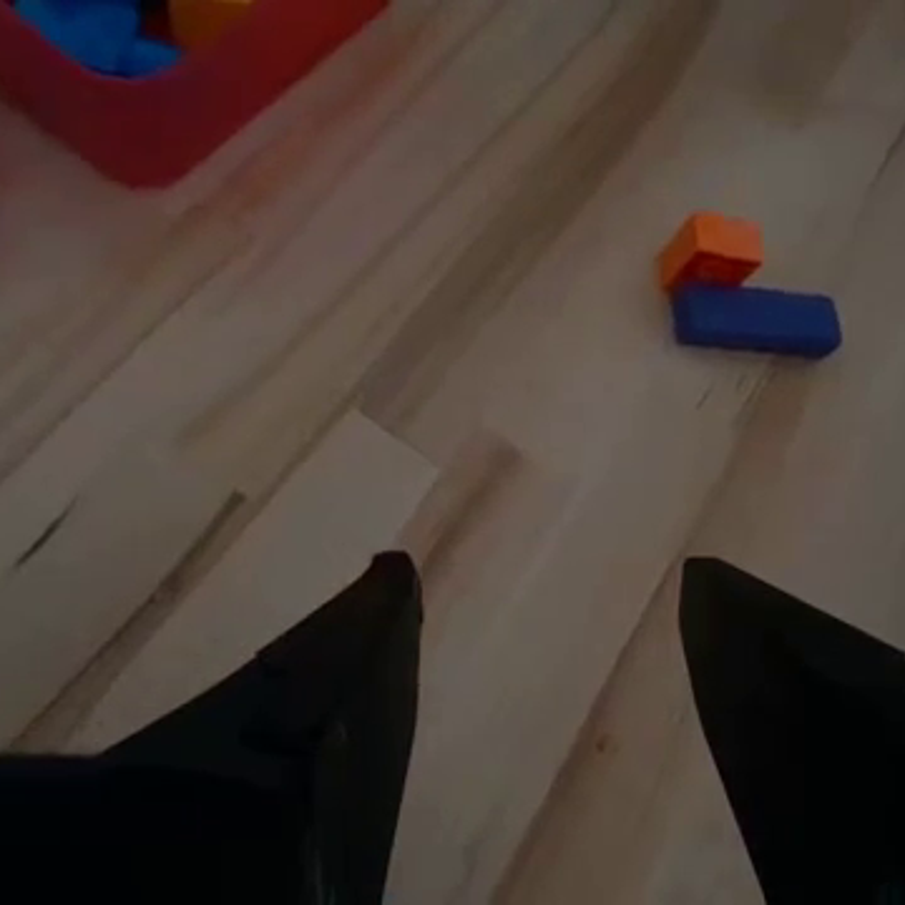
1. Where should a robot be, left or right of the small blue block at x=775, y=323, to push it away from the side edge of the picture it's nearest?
right
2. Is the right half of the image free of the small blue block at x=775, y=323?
no
